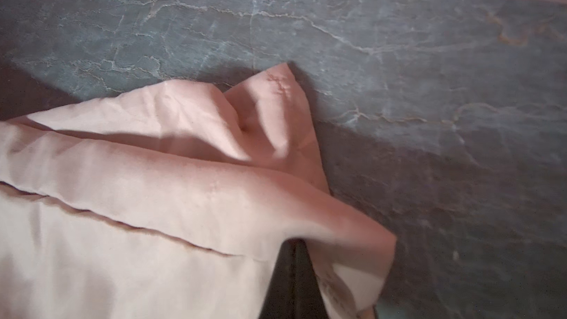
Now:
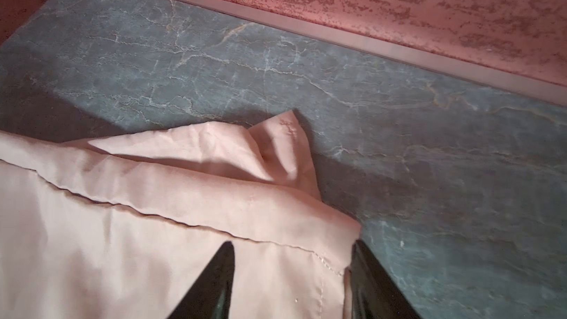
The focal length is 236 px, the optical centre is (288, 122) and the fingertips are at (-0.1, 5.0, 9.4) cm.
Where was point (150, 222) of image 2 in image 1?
[85, 221]
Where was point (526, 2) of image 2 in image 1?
out of view
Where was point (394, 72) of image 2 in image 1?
out of view
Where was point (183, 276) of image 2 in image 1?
[129, 298]
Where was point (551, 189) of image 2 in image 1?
out of view
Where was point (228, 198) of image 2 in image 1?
[180, 188]
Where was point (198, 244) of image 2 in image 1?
[145, 254]
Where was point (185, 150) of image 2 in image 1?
[140, 122]
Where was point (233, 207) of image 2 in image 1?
[188, 201]
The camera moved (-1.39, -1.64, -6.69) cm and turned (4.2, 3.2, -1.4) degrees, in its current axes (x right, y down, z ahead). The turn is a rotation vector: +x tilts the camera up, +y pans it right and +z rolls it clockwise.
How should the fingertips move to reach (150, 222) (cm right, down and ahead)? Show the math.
Match in image 1: (85, 221)
Lens distortion: small
Corrected for the turn = (85, 221) rotated by (-4.2, -3.2, 1.4) degrees = (50, 242)
Parallax in x = 50 − 150 = -100 px
Pixels from centre = 50 − 288 = -238 px
Depth = (focal length × move right − pixels from centre × move ahead) ÷ parallax = (236 × (-1.39) − (-238) × (-6.69)) ÷ (-100) = (-328.04 − 1592.22) ÷ (-100) = -1920.26 ÷ (-100) = 19.2 cm
Right of the camera ≈ -11.2 cm
Down from the camera ≈ 7.7 cm
From the fingertips = (right, down, depth) − fingertips = (-11.2, 7.7, 19.2) − (-0.1, 5.0, 9.4) = (-11.1, 2.7, 9.8) cm
Would closing now pinch that exact spot? no
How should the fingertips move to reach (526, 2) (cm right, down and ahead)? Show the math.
Match in image 1: out of view, so can't triangulate
Estimated depth ≈ 17.9 cm
Right of the camera ≈ 18.2 cm
Down from the camera ≈ -8.5 cm
From the fingertips = (right, down, depth) − fingertips = (18.2, -8.5, 17.9) − (-0.1, 5.0, 9.4) = (18.3, -13.5, 8.5) cm
Would closing now pinch that exact spot? no
